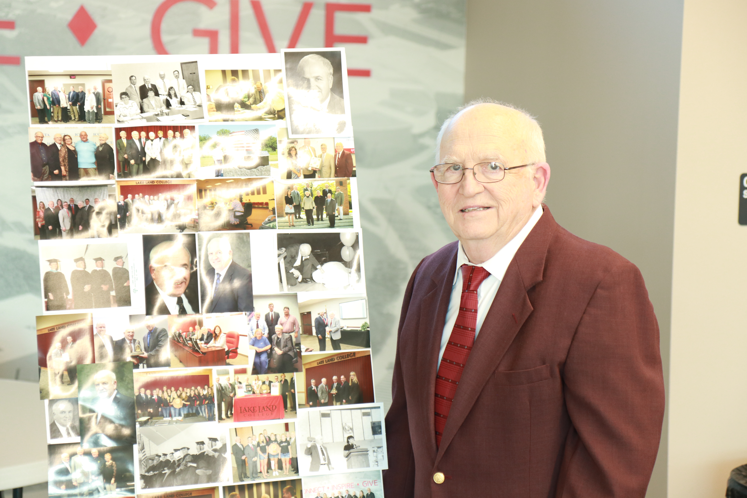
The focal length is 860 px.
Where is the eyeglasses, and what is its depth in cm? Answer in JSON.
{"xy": [478, 170], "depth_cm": 124.3}
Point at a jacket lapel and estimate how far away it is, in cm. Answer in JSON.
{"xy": [500, 325], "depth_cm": 119.6}
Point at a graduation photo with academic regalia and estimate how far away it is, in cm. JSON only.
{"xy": [86, 274], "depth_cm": 127.4}
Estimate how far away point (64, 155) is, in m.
1.277
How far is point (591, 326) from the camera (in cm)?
113.3
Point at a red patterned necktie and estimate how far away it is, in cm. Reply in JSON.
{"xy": [457, 345], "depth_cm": 126.3}
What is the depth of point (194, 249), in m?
1.306
